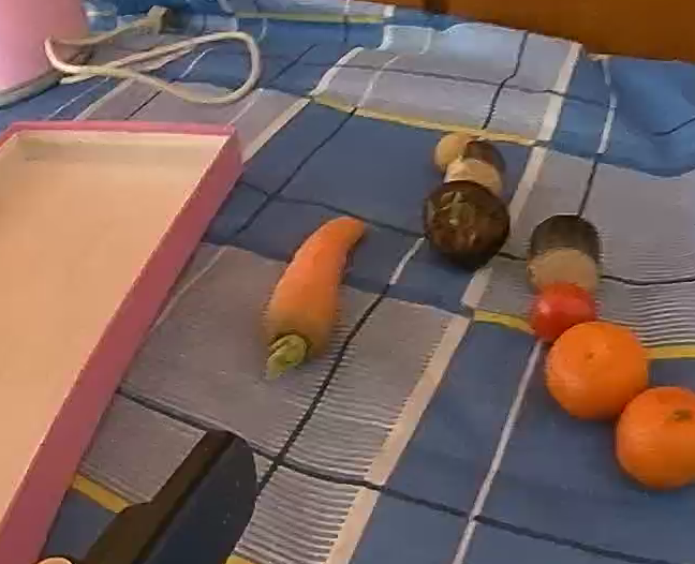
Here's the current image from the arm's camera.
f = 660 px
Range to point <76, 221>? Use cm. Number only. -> 38.2
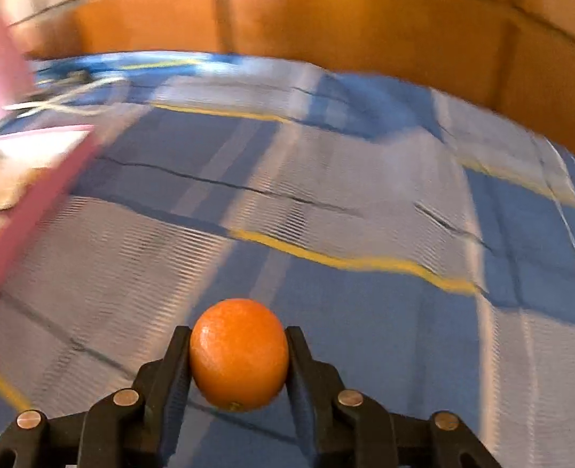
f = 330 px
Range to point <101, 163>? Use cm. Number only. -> 26.2
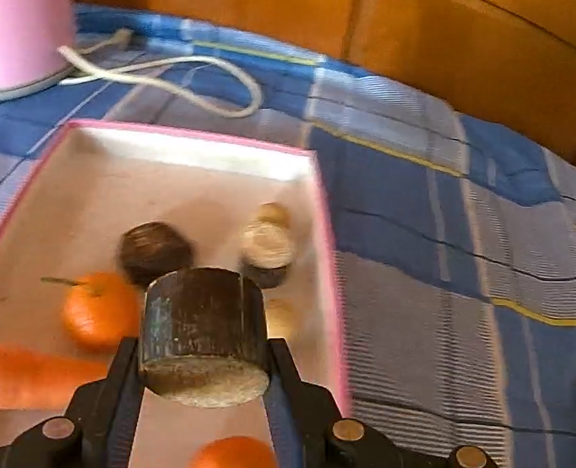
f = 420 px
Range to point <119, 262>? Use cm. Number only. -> 21.7
